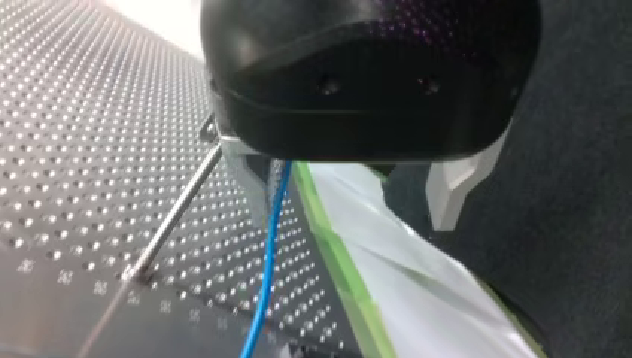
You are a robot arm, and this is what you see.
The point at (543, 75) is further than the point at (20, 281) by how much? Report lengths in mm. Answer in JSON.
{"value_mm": 566}
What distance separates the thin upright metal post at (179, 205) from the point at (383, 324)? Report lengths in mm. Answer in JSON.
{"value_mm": 256}
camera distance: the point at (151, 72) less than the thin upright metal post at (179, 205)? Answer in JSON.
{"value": false}
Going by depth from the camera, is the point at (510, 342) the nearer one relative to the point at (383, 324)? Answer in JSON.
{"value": false}
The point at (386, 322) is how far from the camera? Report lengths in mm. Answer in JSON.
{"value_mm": 454}
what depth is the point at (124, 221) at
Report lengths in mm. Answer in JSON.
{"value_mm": 327}
